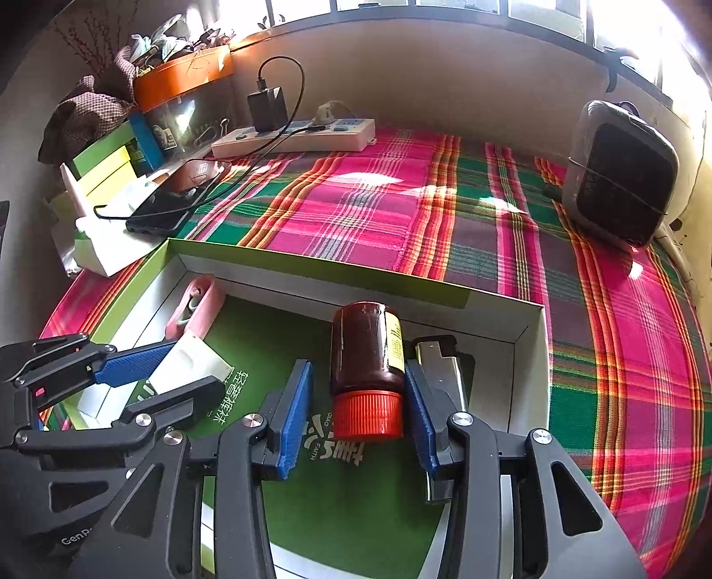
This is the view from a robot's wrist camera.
Work out whether the point at (363, 319) or the point at (264, 312) is the more distant one. Answer in JSON.

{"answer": "point at (264, 312)"}

What distance separates the point at (239, 320) from the camera in centimetres? Answer in JSON.

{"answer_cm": 15.7}

camera to the point at (190, 418) distance pls
Use centimetres. Answer in JSON.

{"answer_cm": 9.4}

